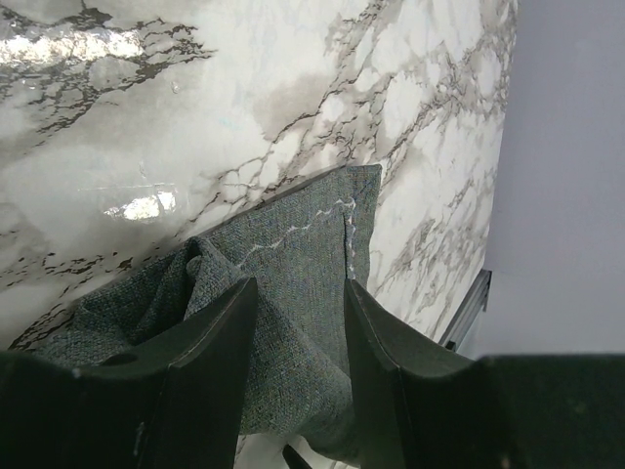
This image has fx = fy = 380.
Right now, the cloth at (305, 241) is 55 millimeters from the gripper tips.
